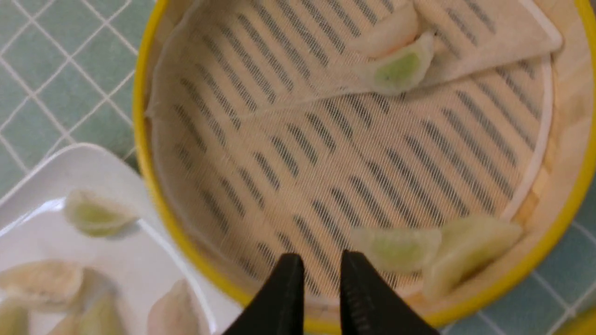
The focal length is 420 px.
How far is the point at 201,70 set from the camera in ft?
0.906

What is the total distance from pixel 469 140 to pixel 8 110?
0.335 m

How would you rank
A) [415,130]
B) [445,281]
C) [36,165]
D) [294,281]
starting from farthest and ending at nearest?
[36,165], [415,130], [445,281], [294,281]

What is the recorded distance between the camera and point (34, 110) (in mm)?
322

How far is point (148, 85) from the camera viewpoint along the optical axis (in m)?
0.243

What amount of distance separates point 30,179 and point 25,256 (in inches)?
2.14

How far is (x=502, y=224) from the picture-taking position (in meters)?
0.231

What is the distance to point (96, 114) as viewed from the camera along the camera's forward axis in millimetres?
316

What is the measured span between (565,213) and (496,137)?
62mm

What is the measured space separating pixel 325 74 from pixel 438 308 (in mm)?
155

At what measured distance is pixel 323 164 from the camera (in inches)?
10.40

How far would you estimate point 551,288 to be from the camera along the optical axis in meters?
0.261

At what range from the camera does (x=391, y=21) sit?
271mm

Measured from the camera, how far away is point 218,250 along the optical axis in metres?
0.241

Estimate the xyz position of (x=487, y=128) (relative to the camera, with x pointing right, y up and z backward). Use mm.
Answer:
(109, 28, -256)

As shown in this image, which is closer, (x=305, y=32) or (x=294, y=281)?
(x=294, y=281)

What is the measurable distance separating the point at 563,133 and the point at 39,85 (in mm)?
364

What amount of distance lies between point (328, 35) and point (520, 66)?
0.395ft

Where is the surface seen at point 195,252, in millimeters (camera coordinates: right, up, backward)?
(-57, -40, -218)

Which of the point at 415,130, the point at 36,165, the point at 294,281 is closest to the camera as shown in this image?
the point at 294,281

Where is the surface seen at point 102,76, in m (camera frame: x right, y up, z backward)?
(-0.155, 0.075, -0.322)

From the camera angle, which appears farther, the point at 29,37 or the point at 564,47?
the point at 29,37

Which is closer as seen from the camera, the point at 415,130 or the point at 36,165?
the point at 415,130
